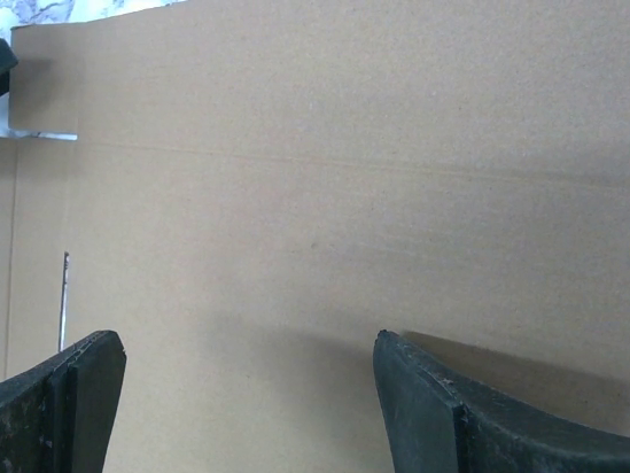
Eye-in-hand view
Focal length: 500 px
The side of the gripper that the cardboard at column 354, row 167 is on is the right.
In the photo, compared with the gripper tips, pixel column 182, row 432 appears lower.
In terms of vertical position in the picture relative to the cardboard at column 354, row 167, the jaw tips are further down.
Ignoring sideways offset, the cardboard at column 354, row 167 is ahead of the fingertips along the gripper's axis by 5 cm.
